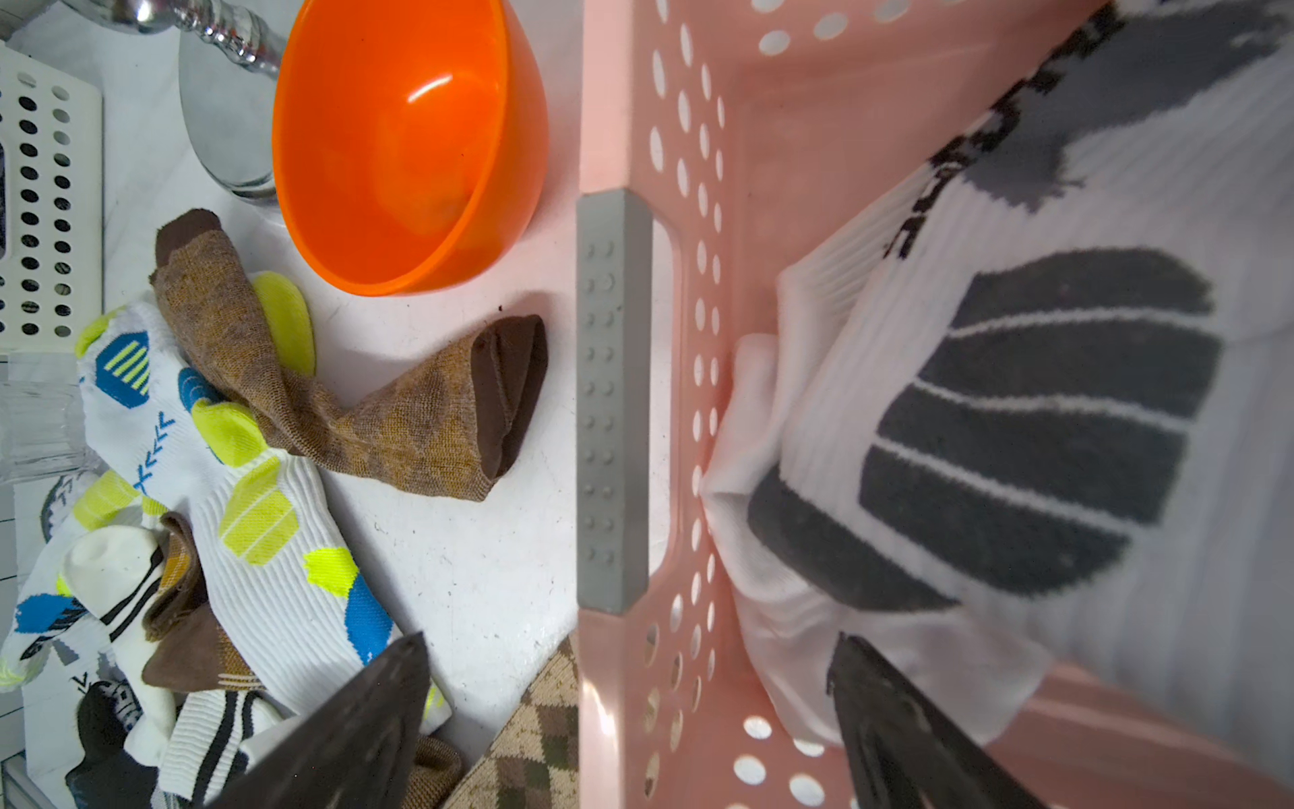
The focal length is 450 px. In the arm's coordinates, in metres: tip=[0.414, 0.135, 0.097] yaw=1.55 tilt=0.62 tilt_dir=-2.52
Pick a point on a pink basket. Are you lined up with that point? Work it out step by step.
Pink basket: pixel (616, 420)
Where the gripper would land if lowered vertically: (630, 662)
Offset right in the image ≈ -0.001 m
Offset up in the image ≈ 0.048 m
Image right, in the arm's axes = (cos(yaw), sin(yaw)) = (cos(1.55), sin(1.55)) = (0.021, 1.000)
Image up, in the arm's axes = (-sin(yaw), cos(yaw)) = (-1.000, 0.021)
Move = offset right * image right + offset up * image up = -0.001 * (0.021, 1.000) + 0.048 * (-1.000, 0.021) = (-0.048, 0.000) m
New position = tip + move = (0.414, 0.135) + (-0.048, 0.000) = (0.366, 0.135) m
Distance to move = sqrt((-0.048)^2 + 0.000^2) = 0.048 m
Lined up (within 0.02 m)? 0.048 >= 0.02, so no
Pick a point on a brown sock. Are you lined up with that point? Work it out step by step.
Brown sock: pixel (393, 420)
Where the gripper would land if lowered vertically: (630, 662)
Offset right in the image ≈ -0.130 m
Offset up in the image ≈ 0.045 m
Image right, in the arm's axes = (cos(yaw), sin(yaw)) = (cos(1.55), sin(1.55)) = (0.021, 1.000)
Image up, in the arm's axes = (-sin(yaw), cos(yaw)) = (-1.000, 0.021)
Move = offset right * image right + offset up * image up = -0.130 * (0.021, 1.000) + 0.045 * (-1.000, 0.021) = (-0.048, -0.129) m
New position = tip + move = (0.414, 0.135) + (-0.048, -0.129) = (0.366, 0.006) m
Distance to move = sqrt((-0.048)^2 + (-0.129)^2) = 0.138 m
Lined up (within 0.02 m)? 0.138 >= 0.02, so no
